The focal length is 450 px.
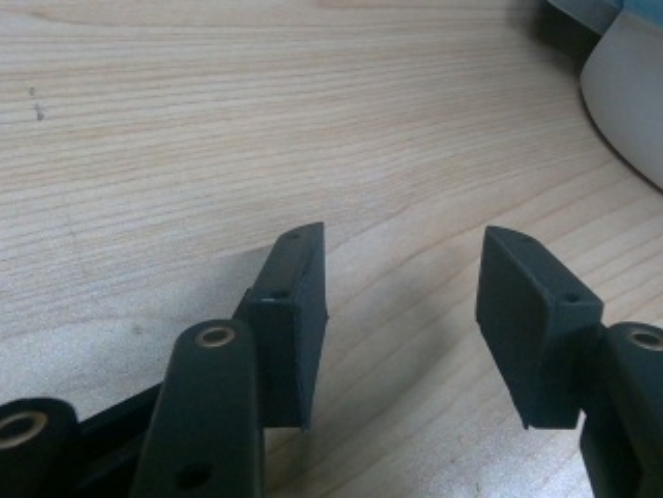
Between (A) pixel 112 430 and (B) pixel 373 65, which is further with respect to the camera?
(B) pixel 373 65

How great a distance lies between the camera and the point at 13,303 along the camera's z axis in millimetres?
102

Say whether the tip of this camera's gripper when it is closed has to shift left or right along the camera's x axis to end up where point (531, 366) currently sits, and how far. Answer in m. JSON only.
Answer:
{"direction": "right", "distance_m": 0.017}

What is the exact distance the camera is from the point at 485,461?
10.4cm

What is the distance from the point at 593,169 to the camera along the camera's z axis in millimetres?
163

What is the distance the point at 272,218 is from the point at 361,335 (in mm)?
40

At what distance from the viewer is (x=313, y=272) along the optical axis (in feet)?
0.282

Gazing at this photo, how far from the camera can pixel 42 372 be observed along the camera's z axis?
3.81 inches

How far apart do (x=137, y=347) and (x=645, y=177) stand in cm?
18.5

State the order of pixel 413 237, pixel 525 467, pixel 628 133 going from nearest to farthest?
1. pixel 525 467
2. pixel 413 237
3. pixel 628 133

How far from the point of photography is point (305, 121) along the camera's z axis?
0.476ft

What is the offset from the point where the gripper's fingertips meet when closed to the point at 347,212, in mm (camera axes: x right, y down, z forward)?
(-13, -18, 18)

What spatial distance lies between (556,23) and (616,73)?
6.6cm

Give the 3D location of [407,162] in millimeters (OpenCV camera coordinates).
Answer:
(25, -28, 145)

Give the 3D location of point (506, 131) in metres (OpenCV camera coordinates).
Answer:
(0.065, -0.044, 0.163)

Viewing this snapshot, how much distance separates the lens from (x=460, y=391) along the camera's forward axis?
11.1 cm

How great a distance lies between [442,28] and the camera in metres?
0.186

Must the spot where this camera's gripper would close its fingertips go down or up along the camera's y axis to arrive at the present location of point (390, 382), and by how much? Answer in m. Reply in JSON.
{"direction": "down", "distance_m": 0.025}

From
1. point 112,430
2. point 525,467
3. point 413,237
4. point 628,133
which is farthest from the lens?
point 628,133

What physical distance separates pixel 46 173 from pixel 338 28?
11.2 centimetres

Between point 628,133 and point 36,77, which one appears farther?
point 628,133

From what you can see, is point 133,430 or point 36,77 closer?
point 133,430

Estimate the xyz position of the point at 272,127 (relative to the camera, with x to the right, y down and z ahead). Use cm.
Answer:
(-1.8, -3.8, 14.1)

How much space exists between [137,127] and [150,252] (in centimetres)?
4.0

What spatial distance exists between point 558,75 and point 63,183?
18.9 centimetres

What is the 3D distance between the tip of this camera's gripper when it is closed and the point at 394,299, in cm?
1.0

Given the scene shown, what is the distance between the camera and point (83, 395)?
0.096 m
